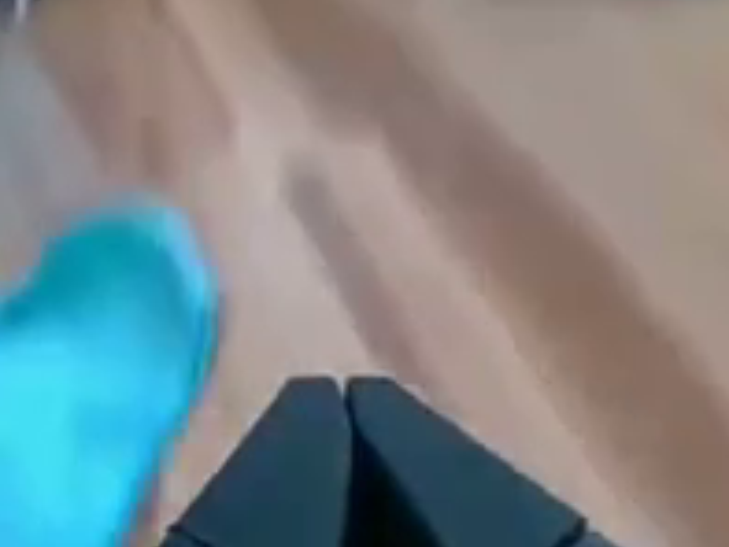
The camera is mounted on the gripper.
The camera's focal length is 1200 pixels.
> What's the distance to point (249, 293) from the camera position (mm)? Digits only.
464
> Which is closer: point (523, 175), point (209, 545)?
point (209, 545)
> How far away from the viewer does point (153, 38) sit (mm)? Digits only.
570
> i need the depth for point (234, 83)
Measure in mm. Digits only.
531
